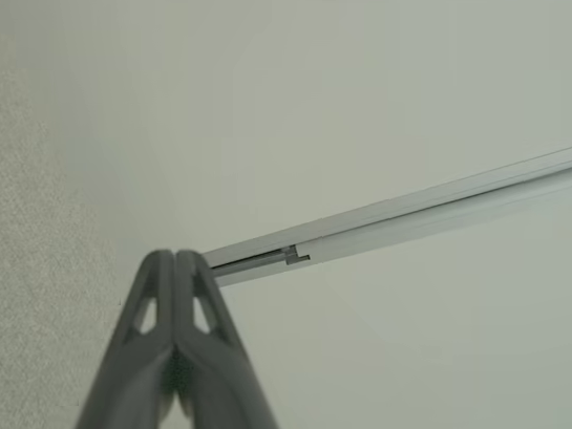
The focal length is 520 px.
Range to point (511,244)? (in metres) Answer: 0.775
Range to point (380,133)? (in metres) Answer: 0.706
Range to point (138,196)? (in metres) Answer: 0.725
